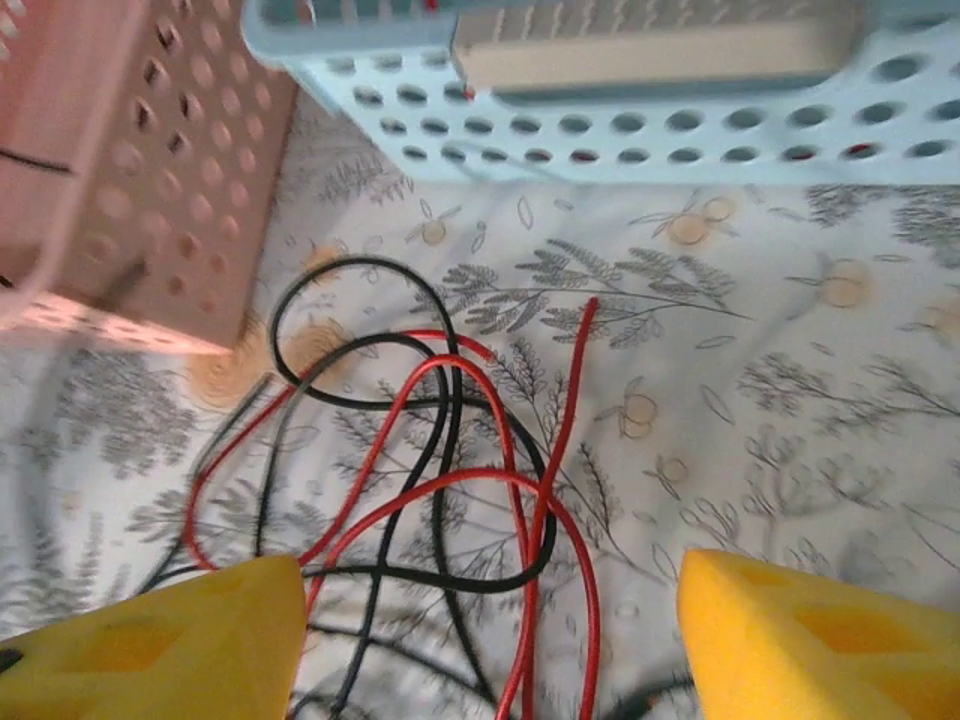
Toward which side of the frame must the blue basket near (878, 123) be moved to get to the pink basket near (144, 123)? Say left or right. left
The gripper should steer clear of the blue basket near (878, 123). Does that mean moving down or up in the image? down
